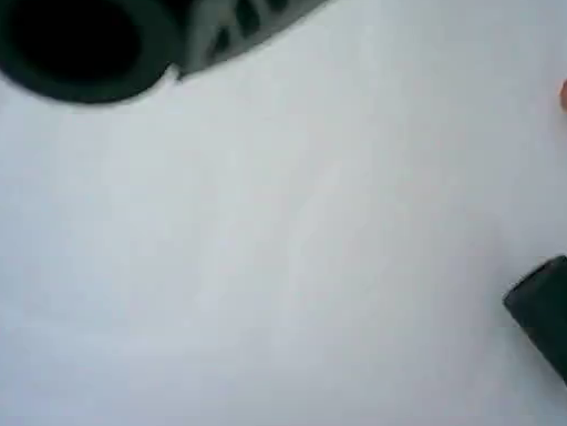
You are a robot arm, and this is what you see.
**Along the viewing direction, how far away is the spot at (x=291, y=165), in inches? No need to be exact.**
Depth: 10in.

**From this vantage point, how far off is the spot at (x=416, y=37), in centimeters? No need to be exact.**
Somewhere near 23cm.

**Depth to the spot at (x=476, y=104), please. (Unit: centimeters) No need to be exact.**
Estimated at 24cm.

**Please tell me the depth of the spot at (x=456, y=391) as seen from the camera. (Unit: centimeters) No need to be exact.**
Somewhere near 26cm.

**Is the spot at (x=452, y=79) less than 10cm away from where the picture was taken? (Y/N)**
N

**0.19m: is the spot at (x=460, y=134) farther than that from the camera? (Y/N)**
Y

